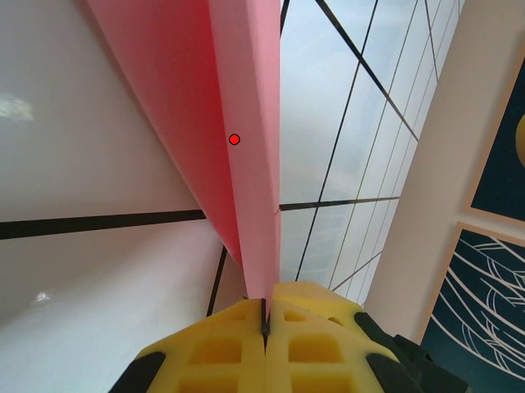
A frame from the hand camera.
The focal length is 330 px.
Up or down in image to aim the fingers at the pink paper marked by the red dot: Up.
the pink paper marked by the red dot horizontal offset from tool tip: Left by 1.0 centimetres.
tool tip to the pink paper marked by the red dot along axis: 3.0 centimetres.
